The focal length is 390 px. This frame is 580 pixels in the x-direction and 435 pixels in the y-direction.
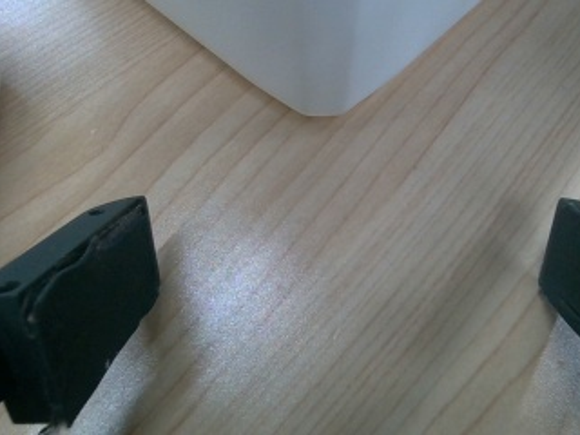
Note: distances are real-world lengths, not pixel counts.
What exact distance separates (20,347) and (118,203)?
0.105 ft

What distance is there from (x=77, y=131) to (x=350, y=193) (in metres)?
0.082

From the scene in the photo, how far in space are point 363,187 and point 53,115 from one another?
0.095 meters

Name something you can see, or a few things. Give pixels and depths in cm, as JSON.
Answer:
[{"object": "white bin", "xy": [321, 55], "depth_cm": 8.2}]

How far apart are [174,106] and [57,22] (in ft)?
0.183

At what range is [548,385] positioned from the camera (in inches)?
3.41

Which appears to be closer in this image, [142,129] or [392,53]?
[392,53]

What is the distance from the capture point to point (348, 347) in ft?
0.304

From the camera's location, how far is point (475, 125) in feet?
0.375

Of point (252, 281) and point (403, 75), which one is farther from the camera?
point (403, 75)

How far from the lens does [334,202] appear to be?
10.7 cm

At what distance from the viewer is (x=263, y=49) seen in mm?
88

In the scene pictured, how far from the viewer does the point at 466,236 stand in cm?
10.1

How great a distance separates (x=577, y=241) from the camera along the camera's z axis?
7.2cm

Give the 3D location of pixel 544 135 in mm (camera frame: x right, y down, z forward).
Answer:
(77, -25, 112)

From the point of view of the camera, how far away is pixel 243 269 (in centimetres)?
10.1

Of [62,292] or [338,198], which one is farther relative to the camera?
[338,198]

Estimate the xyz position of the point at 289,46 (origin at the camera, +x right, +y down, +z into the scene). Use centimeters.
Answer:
(0.0, -3.5, 8.0)
